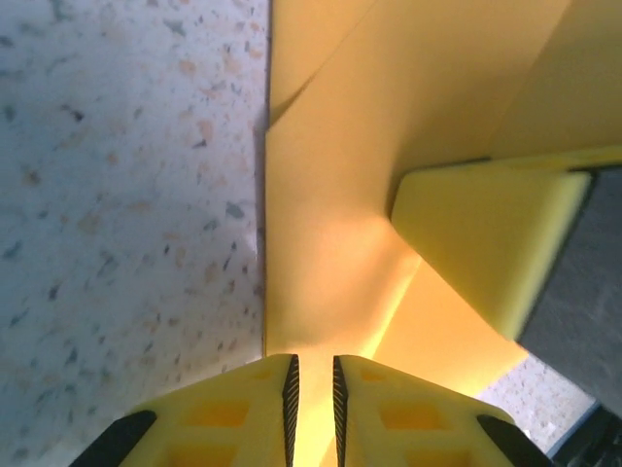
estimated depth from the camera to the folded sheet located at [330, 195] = 4 in
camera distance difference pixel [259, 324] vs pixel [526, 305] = 1 in
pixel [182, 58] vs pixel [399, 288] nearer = Pixel [182, 58]
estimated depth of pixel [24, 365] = 3 in
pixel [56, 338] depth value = 3 in
